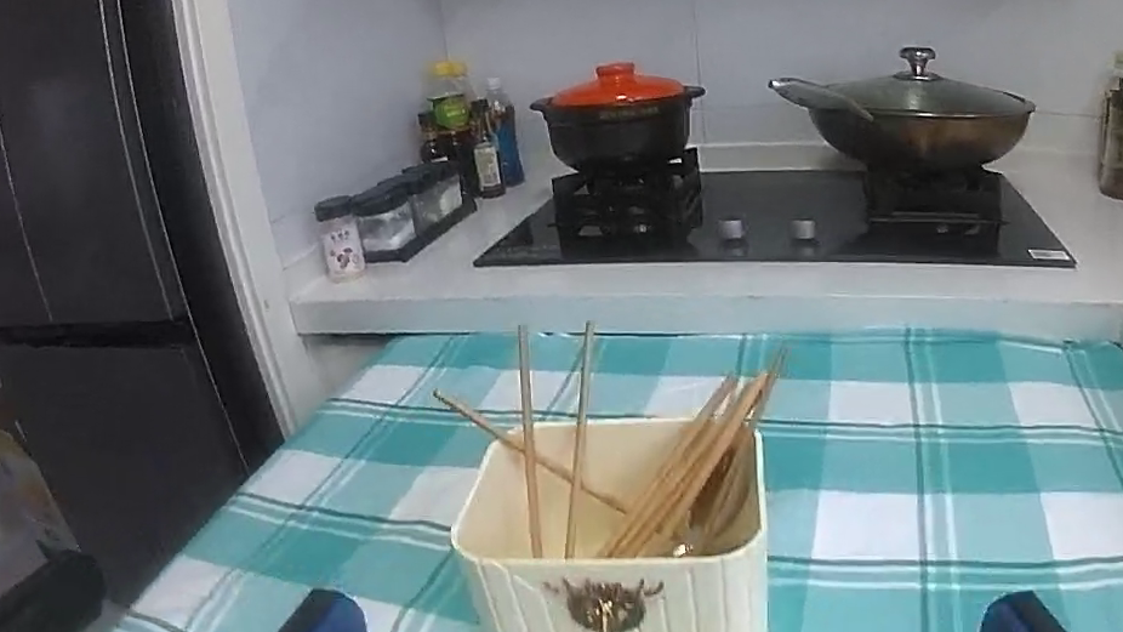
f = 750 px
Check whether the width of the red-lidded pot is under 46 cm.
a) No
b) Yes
b
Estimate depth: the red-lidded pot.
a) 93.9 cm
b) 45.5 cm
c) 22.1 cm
a
